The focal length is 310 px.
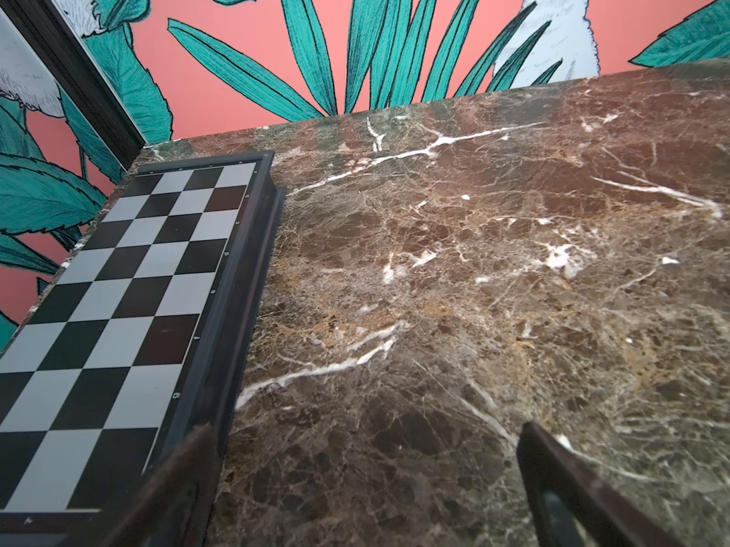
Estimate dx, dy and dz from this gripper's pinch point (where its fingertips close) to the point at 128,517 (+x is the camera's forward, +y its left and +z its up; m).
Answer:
(-0.036, 0.044, 0.005)

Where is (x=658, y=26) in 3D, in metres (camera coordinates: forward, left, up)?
(0.360, -0.350, 0.276)

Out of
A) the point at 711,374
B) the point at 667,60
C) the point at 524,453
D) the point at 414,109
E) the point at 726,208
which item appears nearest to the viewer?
the point at 524,453

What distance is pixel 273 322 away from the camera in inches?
8.22

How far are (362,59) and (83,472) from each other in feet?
1.340

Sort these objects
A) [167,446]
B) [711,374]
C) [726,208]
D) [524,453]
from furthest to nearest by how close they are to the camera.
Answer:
[726,208]
[711,374]
[167,446]
[524,453]

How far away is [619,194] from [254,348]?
29.2cm

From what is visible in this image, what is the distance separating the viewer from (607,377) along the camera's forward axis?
0.164m

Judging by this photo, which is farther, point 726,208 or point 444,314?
point 726,208

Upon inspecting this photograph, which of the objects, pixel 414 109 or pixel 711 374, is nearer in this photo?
pixel 711 374

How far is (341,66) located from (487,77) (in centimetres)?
18.5

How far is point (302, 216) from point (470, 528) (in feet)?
0.735

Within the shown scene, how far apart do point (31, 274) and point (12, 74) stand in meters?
0.181

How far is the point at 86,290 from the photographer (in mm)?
193

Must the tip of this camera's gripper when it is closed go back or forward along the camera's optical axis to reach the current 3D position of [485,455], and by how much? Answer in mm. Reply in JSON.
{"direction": "forward", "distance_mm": 55}

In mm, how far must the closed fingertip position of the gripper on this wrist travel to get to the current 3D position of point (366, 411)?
76

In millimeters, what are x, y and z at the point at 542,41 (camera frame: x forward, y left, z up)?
(361, -212, 261)

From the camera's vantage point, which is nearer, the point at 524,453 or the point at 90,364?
the point at 524,453

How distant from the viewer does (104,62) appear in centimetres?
34.2

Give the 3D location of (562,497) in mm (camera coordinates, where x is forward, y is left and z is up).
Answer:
(69, -43, -46)

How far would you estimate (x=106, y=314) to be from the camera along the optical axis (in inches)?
7.08

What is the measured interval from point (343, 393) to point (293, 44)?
1.179 feet

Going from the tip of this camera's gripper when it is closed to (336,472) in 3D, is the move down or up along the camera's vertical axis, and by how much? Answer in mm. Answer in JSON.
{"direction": "down", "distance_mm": 43}

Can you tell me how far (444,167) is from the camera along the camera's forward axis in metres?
0.287

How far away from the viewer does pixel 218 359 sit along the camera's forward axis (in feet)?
0.544

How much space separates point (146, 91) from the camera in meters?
0.366

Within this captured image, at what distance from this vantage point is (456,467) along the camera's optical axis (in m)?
0.149
